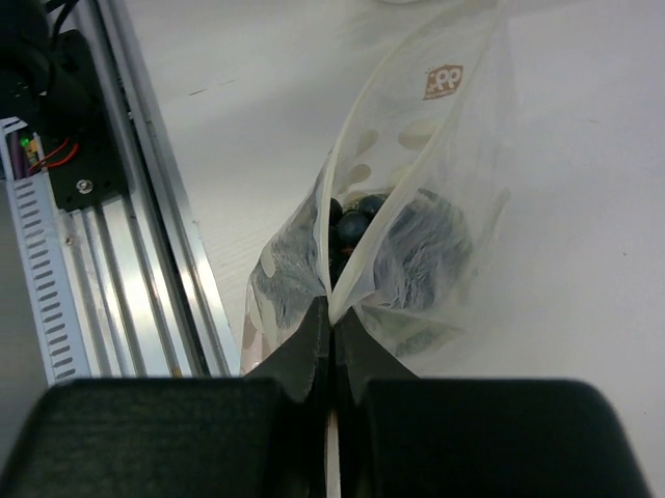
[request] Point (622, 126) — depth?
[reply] 38.6 cm
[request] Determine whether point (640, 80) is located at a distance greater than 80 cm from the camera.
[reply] No
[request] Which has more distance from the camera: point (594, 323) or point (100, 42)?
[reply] Point (100, 42)
